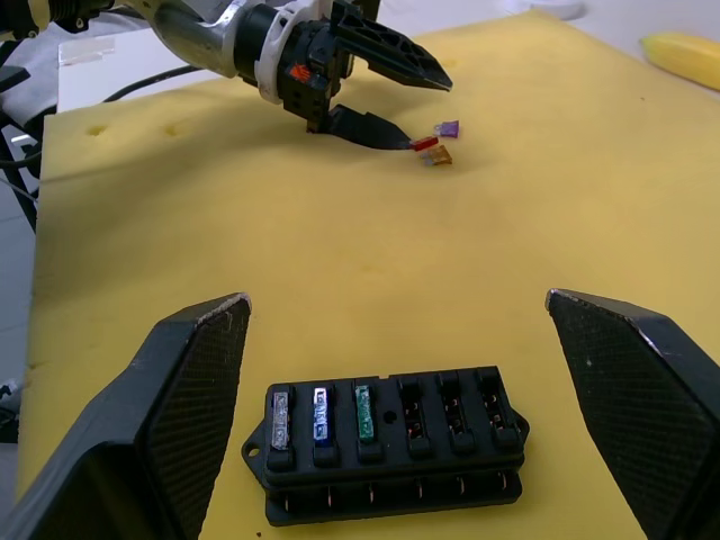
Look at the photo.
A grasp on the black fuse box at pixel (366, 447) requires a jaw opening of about 4.9 cm.
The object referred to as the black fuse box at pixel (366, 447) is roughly 11.3 cm long.
